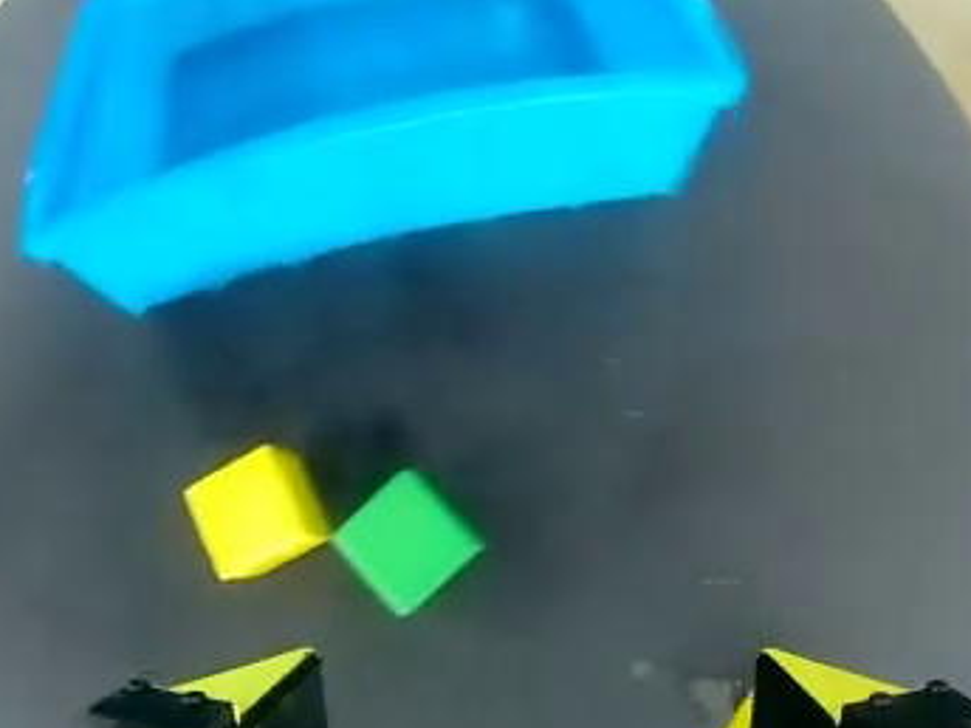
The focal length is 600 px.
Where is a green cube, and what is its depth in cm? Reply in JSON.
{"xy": [407, 543], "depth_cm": 15.6}
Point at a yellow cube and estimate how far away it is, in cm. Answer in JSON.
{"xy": [255, 512], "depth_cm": 15.2}
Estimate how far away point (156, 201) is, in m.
0.12
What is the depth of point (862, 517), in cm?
19.8
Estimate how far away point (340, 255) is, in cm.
19.6
